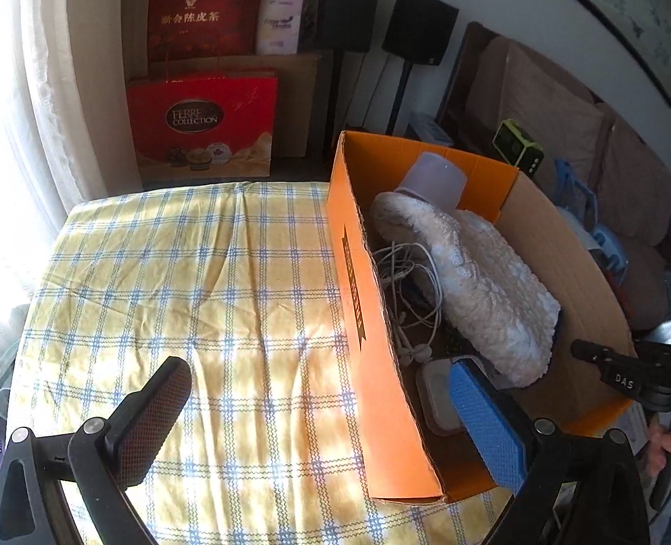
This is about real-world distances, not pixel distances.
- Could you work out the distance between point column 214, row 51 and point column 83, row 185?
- 39.4 centimetres
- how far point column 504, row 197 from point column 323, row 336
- 30.1 centimetres
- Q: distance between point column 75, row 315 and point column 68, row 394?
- 7.5 centimetres
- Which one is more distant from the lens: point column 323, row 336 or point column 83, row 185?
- point column 83, row 185
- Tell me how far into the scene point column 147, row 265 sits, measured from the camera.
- 25.0 centimetres
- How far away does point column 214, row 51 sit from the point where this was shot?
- 47.4 centimetres
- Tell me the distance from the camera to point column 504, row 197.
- 35.7 centimetres
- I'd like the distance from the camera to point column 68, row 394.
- 15.7 centimetres
